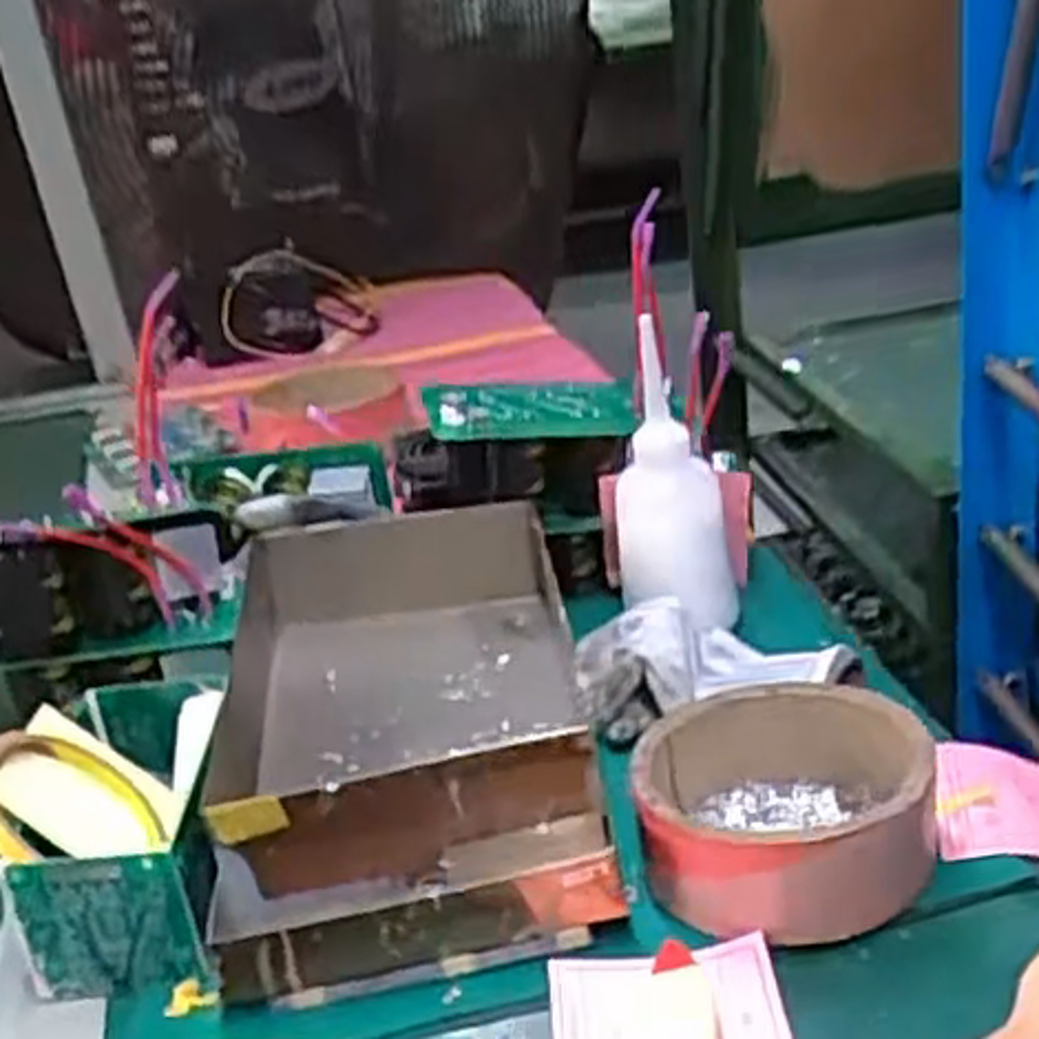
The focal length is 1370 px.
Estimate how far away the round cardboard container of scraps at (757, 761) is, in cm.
57.6
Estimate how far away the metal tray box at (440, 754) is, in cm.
66.1
